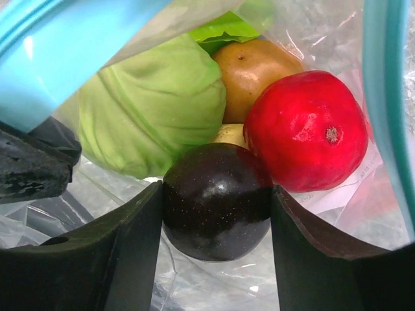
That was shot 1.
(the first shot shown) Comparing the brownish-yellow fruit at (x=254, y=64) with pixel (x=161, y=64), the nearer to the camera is pixel (x=161, y=64).
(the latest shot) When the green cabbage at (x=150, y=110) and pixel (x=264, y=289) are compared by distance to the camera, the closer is the green cabbage at (x=150, y=110).
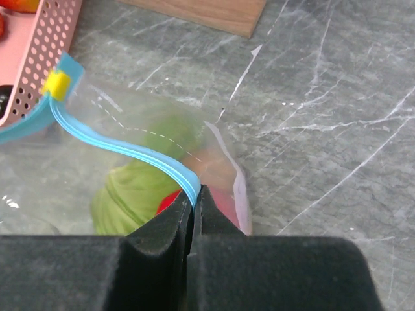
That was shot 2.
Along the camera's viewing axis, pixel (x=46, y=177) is 0.405 meters out.
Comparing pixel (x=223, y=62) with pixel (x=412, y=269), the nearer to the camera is pixel (x=412, y=269).
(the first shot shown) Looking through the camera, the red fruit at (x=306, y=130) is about 0.137 meters away.
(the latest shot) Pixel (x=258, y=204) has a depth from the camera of 0.355 meters.
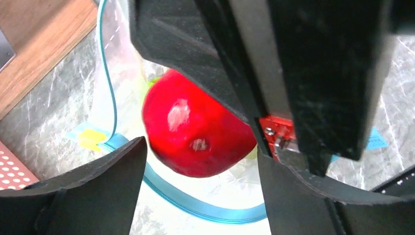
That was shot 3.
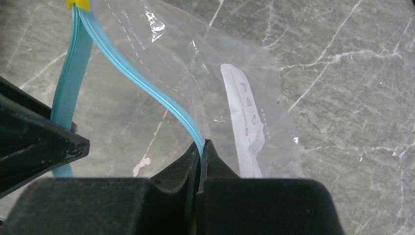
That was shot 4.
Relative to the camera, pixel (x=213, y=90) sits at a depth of 0.331 meters.
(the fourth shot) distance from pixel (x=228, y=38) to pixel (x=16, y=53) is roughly 0.298 meters
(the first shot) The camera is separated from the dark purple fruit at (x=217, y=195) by 0.129 meters.
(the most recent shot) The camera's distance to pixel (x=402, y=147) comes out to 0.393 meters.
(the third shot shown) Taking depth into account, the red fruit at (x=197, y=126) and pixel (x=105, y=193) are 0.053 meters apart.
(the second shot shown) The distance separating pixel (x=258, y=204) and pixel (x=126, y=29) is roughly 0.344 meters.
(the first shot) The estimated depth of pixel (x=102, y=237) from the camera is 0.079 meters.
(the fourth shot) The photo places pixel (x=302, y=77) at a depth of 0.366 meters.
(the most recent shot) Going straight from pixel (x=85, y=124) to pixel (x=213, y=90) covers 0.189 meters.
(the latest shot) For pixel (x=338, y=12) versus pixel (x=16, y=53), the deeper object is pixel (x=338, y=12).
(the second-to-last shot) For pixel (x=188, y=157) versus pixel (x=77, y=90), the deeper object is pixel (x=77, y=90).
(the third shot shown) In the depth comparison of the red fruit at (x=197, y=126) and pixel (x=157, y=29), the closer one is pixel (x=157, y=29).
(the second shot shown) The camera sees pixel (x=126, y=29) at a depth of 0.451 meters.
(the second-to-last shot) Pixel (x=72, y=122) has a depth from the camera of 0.401 meters.
